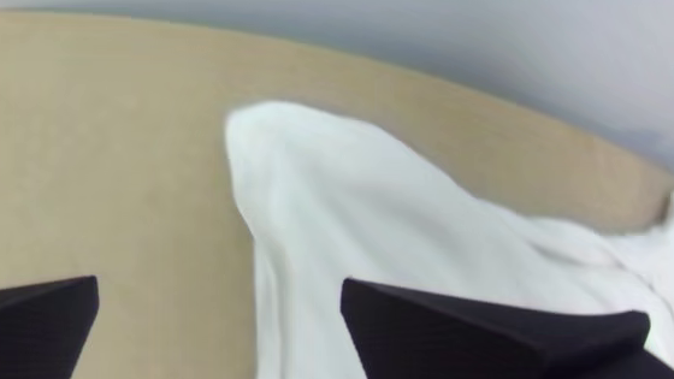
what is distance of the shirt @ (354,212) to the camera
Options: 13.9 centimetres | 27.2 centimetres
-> 27.2 centimetres
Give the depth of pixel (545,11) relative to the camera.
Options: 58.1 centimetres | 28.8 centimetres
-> 28.8 centimetres
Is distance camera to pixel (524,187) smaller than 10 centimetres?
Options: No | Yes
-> No
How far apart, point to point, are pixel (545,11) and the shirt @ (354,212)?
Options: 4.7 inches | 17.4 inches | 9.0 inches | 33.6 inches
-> 9.0 inches
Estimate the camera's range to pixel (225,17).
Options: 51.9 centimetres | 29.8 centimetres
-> 29.8 centimetres
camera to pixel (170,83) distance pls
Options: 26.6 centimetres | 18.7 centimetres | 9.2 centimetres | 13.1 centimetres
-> 26.6 centimetres
